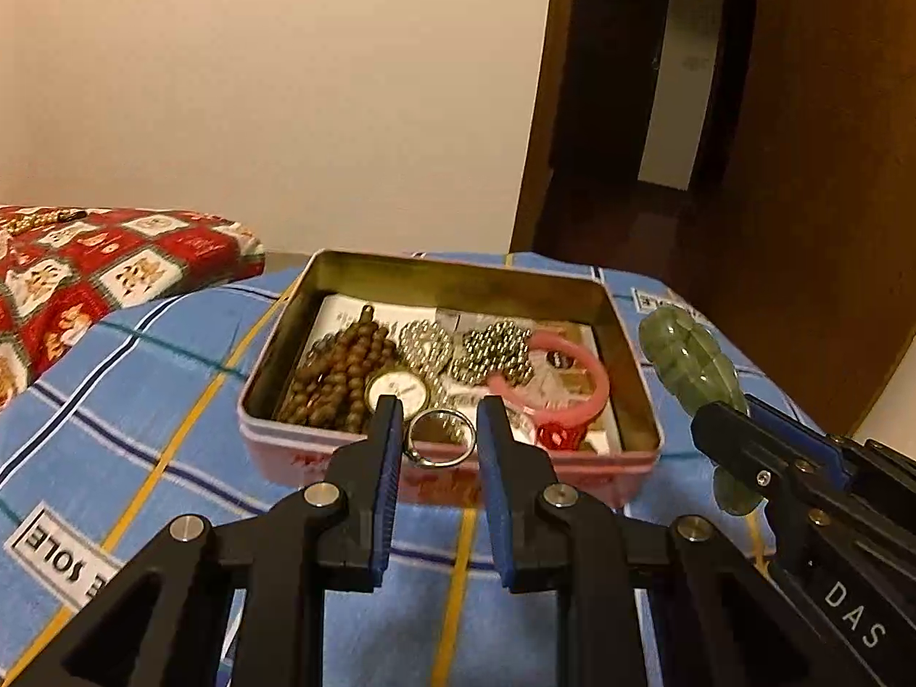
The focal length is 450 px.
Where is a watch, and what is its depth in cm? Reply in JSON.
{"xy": [397, 382], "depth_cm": 23.1}
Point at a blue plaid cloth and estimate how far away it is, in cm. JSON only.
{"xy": [75, 447], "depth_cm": 17.2}
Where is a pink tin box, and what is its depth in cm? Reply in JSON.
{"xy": [288, 454], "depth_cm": 17.6}
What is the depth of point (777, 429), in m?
0.112
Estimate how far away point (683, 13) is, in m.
2.096
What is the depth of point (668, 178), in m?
2.734
